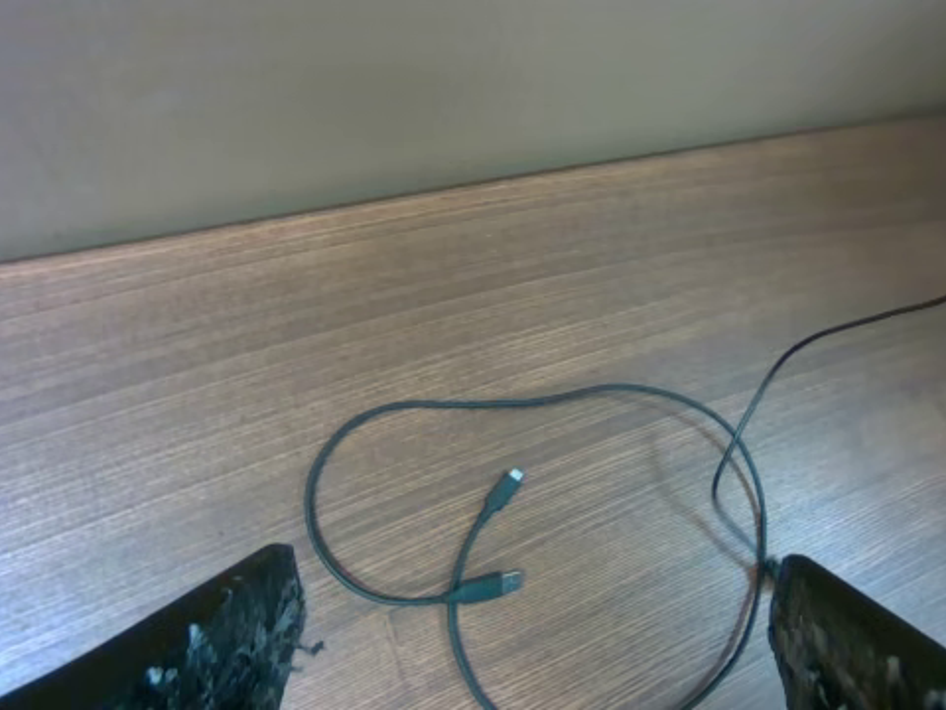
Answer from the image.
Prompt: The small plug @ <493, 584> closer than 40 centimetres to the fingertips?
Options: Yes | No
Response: Yes

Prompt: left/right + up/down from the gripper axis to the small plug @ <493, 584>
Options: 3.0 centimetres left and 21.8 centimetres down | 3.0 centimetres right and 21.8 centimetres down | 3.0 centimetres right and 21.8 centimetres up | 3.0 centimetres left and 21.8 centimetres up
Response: 3.0 centimetres left and 21.8 centimetres down

